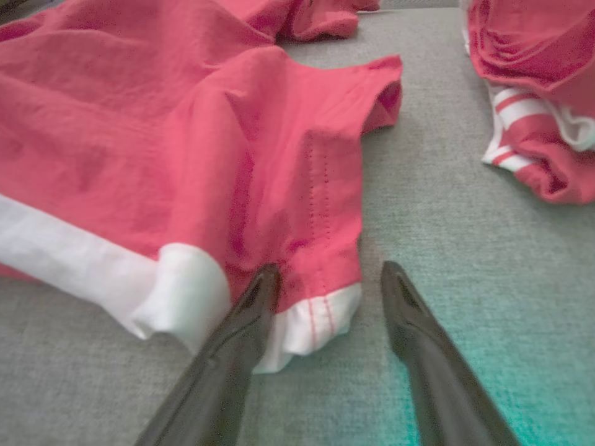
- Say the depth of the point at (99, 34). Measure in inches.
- About 6.3 in
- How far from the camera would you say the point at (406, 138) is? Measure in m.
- About 0.136 m
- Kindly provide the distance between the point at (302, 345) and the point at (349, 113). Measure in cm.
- About 8.3 cm
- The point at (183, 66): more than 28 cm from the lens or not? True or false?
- False
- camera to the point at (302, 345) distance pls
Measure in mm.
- About 82 mm
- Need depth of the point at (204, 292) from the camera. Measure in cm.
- About 8.7 cm
